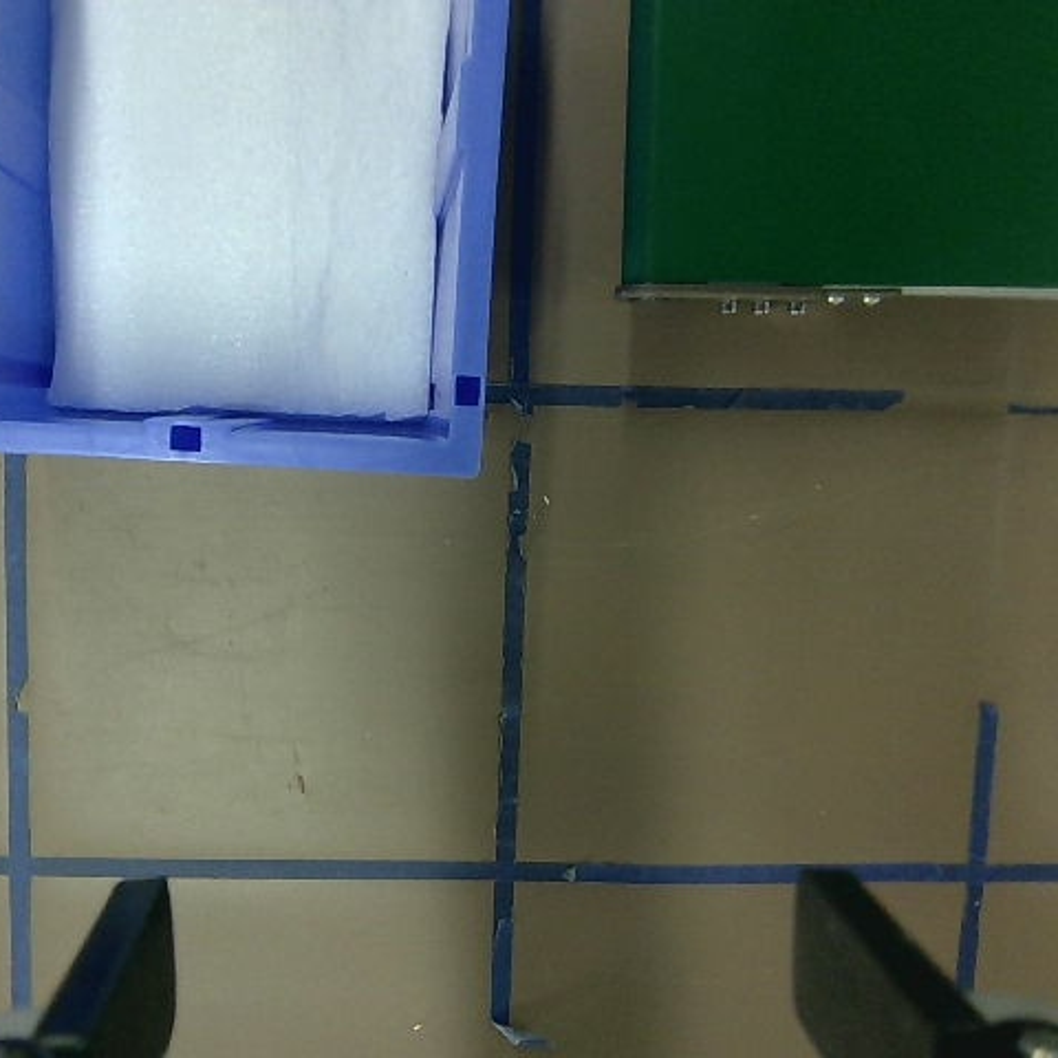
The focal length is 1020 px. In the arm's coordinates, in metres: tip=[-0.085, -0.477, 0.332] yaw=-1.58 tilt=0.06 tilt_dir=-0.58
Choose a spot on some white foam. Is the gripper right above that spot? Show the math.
White foam: at (245, 144)
Going straight down, the gripper lands at: (404, 611)
Gap right in the picture ≈ -0.064 m
Gap up in the picture ≈ 0.209 m
Picture right, in the arm's axes = (cos(yaw), sin(yaw)) = (cos(-1.58), sin(-1.58)) = (-0.009, -1.000)
Picture up, in the arm's axes = (-sin(yaw), cos(yaw)) = (1.000, -0.009)
Move = gap right * picture right + gap up * picture up = -0.064 * (-0.009, -1.000) + 0.209 * (1.000, -0.009) = (0.210, 0.062) m
Target = tip + move = (-0.085, -0.477) + (0.210, 0.062) = (0.125, -0.415) m
Distance to move = sqrt(0.210^2 + 0.062^2) = 0.219 m
Lined up (within 0.02 m)? 0.219 >= 0.02, so no
